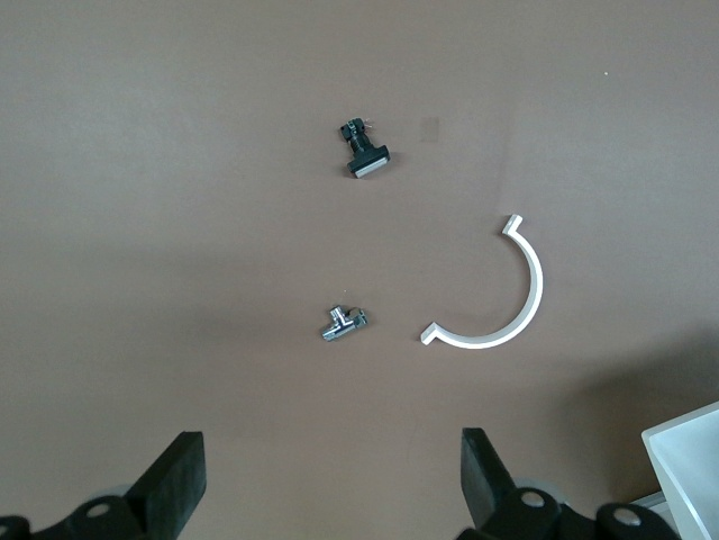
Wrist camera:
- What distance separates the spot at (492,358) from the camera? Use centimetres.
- Roughly 56.7 cm.
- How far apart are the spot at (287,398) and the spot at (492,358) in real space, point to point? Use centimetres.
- Around 27.9 cm.
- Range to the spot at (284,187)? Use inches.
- I'd estimate 21.4 in.
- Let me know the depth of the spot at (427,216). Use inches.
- Depth: 21.3 in.
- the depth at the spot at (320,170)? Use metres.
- About 0.538 m from the camera.
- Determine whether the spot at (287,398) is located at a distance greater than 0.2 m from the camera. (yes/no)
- yes
